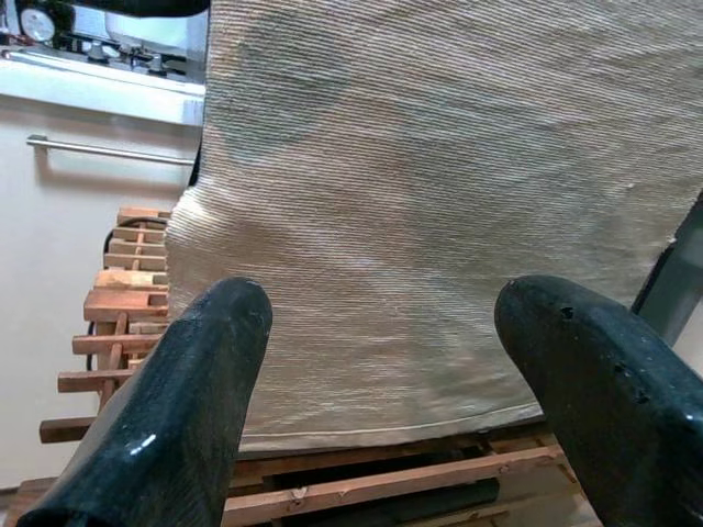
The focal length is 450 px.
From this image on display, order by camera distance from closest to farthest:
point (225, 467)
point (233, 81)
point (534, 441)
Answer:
point (225, 467) < point (233, 81) < point (534, 441)

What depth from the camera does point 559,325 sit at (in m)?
0.077

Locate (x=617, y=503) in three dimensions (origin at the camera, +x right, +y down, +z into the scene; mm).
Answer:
(41, 37, 67)

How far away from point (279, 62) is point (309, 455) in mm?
220

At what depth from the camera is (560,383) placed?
0.258ft

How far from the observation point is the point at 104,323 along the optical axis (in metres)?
0.387

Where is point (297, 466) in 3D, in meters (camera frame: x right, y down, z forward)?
(-0.033, 0.125, 0.266)

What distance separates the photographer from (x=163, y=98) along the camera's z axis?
571mm

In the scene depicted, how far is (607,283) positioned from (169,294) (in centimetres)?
27.3

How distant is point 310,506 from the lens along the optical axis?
10.56 inches

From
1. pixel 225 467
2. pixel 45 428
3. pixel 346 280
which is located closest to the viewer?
pixel 225 467

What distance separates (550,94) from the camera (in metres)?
0.214

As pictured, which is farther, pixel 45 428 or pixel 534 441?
pixel 534 441

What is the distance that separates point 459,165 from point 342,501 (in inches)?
8.42

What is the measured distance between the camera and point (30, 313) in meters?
0.628

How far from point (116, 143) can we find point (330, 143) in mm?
503

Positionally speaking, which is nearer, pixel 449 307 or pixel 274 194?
pixel 274 194

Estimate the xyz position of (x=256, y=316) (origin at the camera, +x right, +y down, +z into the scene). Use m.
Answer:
(-0.020, 0.012, 0.095)

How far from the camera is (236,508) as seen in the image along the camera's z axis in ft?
0.817

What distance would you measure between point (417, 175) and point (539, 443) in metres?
0.264

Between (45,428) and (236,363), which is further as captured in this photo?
(45,428)

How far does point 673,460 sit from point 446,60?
0.175 meters

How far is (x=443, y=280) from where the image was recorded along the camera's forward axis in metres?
0.237
